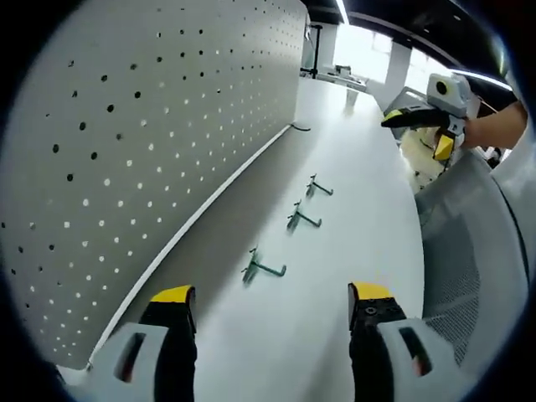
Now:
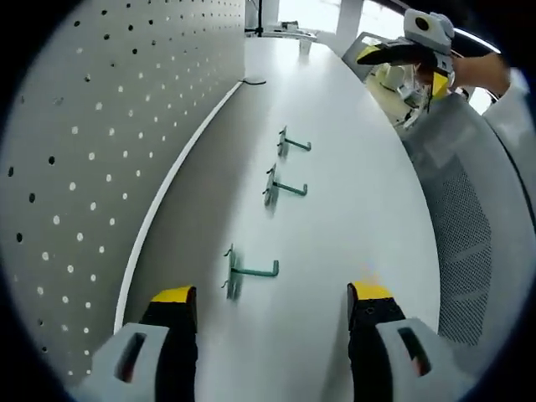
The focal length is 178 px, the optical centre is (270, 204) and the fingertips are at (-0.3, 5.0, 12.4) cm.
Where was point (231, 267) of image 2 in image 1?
[252, 261]
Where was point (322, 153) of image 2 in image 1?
[341, 199]
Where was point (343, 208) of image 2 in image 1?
[346, 243]
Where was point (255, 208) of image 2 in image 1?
[278, 227]
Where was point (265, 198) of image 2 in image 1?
[288, 221]
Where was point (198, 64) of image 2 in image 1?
[250, 96]
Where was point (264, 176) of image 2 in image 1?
[291, 206]
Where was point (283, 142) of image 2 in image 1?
[311, 185]
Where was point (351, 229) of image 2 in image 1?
[348, 259]
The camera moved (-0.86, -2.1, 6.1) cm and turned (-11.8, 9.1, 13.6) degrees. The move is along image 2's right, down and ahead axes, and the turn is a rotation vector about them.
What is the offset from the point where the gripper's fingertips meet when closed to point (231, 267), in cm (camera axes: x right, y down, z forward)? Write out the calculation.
In image 1: (252, 261)
Lens distortion: small
With the camera's turn undone = (252, 261) rotated by (11.8, -9.1, -13.6) degrees = (234, 229)
Parallax in y = 229 - 267 = -38 px
Pixels from centre = 229 - 204 = 25 px
Depth = (focal length * move down - pixels from centre * move ahead) / parallax = (178 * (-2.1) - 25 * 6.1) / (-38) = (-373.8 - 152.5) / (-38) = -526.3 / (-38) = 13.8 cm
Right of the camera: about -3.2 cm
Down from the camera: about 5.2 cm
From the fingertips = (right, down, depth) - fingertips = (-3.2, 5.2, 13.8) - (-0.3, 5.0, 12.4) = (-2.9, 0.2, 1.4) cm
Between the fingers? maybe
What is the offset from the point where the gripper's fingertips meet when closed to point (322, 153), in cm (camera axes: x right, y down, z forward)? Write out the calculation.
In image 1: (341, 199)
Lens distortion: too large to triangulate
Depth: about 22.1 cm
Right of the camera: about 6.8 cm
Down from the camera: about -6.7 cm
From the fingertips = (right, down, depth) - fingertips = (6.8, -6.7, 22.1) - (-0.3, 5.0, 12.4) = (7.1, -11.7, 9.7) cm
Between the fingers? no
